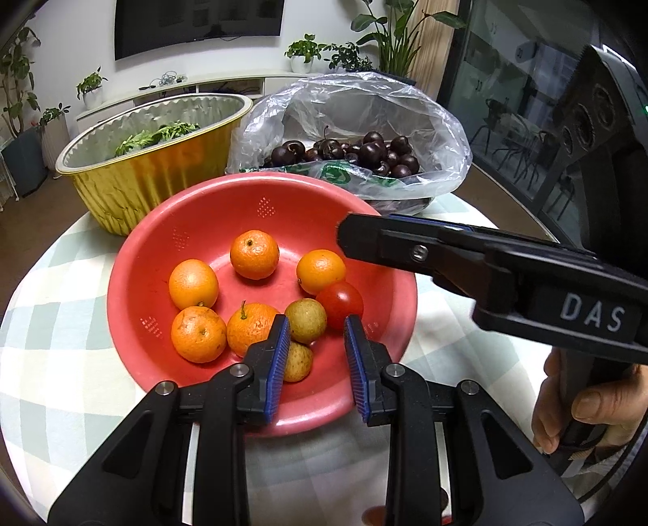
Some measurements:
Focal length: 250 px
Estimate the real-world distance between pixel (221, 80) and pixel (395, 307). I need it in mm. 1973 millimetres
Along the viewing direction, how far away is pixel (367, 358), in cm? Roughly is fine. Somewhere near 9 centimetres.
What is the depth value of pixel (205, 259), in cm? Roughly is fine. Close to 20 centimetres.
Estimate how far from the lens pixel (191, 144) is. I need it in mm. Roughly 173 millimetres.
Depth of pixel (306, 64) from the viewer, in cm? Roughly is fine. Close to 152 centimetres.
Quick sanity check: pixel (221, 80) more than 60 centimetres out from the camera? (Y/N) Y
